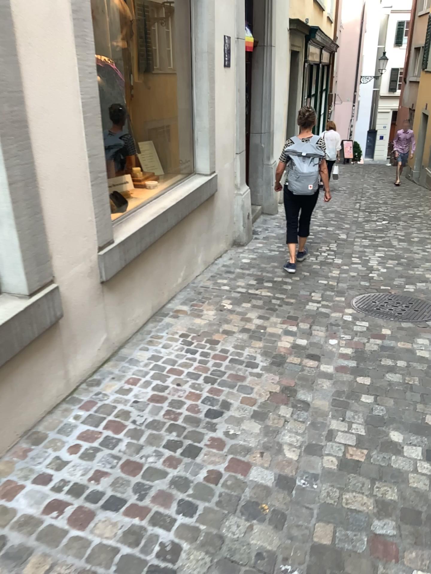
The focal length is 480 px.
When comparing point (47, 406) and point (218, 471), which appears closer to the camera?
point (218, 471)

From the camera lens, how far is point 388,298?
4.27m

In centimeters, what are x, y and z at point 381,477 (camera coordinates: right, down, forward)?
(73, 87, 211)

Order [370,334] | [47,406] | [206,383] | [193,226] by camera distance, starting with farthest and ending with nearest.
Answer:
[193,226] → [370,334] → [206,383] → [47,406]

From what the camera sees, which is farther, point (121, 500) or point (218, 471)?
point (218, 471)

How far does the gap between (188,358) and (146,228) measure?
92 cm

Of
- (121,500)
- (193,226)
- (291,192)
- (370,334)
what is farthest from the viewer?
(291,192)

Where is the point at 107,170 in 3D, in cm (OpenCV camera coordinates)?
(-83, -86, 373)

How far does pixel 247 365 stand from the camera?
302 cm

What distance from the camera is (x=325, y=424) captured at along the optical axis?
2486mm

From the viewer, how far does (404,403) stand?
8.71 ft

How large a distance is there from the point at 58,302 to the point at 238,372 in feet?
3.87

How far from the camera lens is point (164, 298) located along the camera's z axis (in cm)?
380

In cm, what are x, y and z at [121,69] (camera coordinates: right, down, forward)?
(-79, -178, 405)

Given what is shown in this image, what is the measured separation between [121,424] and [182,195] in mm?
2130

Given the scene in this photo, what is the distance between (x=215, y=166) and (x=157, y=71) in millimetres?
1029

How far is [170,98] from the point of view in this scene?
457cm

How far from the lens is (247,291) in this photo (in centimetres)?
429

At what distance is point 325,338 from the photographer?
3459 mm

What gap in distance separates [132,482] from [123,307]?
1289mm

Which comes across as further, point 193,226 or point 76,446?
point 193,226

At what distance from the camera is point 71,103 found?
2281mm

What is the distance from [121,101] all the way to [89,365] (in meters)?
2.09
